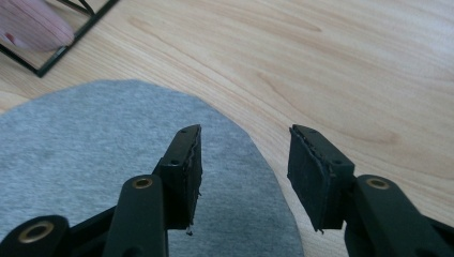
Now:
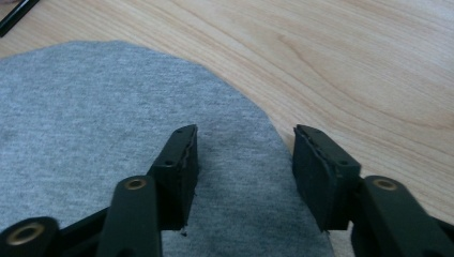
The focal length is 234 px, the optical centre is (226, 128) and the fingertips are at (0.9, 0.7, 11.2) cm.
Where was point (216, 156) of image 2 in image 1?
[210, 166]
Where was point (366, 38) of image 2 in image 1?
[325, 74]
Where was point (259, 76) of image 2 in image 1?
[243, 105]
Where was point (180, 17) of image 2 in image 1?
[181, 60]
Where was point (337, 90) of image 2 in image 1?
[304, 115]
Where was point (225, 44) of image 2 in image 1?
[216, 80]
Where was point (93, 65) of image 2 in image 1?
[115, 99]
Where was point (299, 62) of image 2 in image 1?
[273, 94]
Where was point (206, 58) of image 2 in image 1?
[201, 91]
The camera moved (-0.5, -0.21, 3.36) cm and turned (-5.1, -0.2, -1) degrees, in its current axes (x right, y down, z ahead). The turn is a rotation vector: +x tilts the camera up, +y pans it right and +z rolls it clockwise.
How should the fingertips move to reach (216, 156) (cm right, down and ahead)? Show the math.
In image 1: (210, 166)
Lens distortion: small
With the camera's turn undone = (210, 166) rotated by (5.1, 0.2, 1) degrees = (211, 145)
Disparity in y = 145 - 156 = -11 px
Pixels from centre = 145 - 128 = 17 px
Depth = (focal length * move down - pixels from centre * move ahead) / disparity = (234 * (-0.21) - 17 * 3.36) / (-11) = (-49.14 - 57.12) / (-11) = -106.26 / (-11) = 9.7 cm
Right of the camera = (x - centre x) * depth / focal length = (216 - 226) * 9.7 / 234 = -0.4 cm
Down from the camera = (y - centre y) * depth / focal length = (156 - 128) * 9.7 / 234 = 1.2 cm
From the fingertips = (right, down, depth) - fingertips = (-0.4, 1.2, 9.7) - (0.9, 0.7, 11.2) = (-1.3, 0.5, -1.5) cm
Would the fingertips close on that exact spot? yes
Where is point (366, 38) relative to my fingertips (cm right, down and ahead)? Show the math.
In image 1: (325, 74)
Lens distortion: small
With the camera's turn undone = (325, 74) rotated by (5.1, 0.2, 1) degrees = (330, 53)
Disparity in x = 330 - 366 = -36 px
Pixels from centre = 330 - 226 = 104 px
Depth = (focal length * move right - pixels from centre * move ahead) / disparity = (234 * (-0.5) - 104 * 3.36) / (-36) = (-117 - 349.44) / (-36) = -466.44 / (-36) = 13.0 cm
Right of the camera = (x - centre x) * depth / focal length = (366 - 226) * 13.0 / 234 = 7.8 cm
Down from the camera = (y - centre y) * depth / focal length = (38 - 128) * 13.0 / 234 = -5.0 cm
From the fingertips = (right, down, depth) - fingertips = (7.8, -5.0, 13.0) - (0.9, 0.7, 11.2) = (6.9, -5.7, 1.8) cm
Would the fingertips close on that exact spot? no
